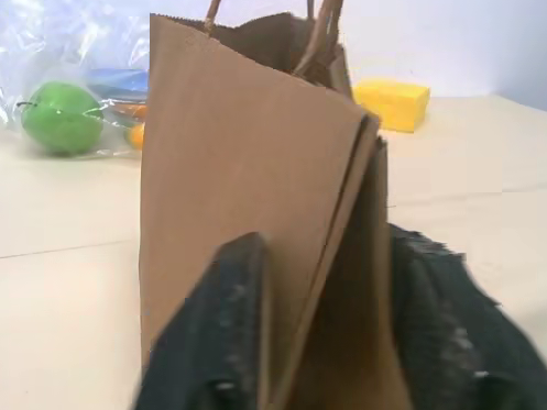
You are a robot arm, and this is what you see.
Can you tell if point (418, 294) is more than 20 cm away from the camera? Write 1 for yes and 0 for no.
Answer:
0
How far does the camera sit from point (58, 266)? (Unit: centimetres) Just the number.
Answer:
28.8
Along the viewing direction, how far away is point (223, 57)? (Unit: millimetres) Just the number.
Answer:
132
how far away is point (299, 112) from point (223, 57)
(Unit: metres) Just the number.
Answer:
0.053
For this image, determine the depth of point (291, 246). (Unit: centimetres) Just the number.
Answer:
8.6
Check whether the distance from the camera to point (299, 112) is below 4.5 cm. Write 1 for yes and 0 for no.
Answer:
0
